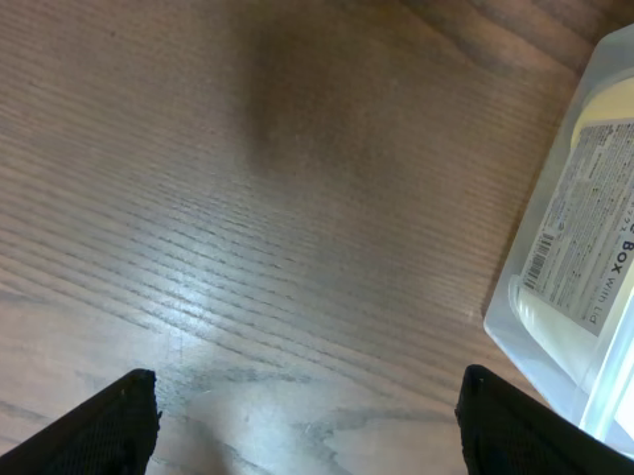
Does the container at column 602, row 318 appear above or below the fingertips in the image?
Above
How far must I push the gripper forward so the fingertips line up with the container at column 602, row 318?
5.0 centimeters
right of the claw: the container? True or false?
True
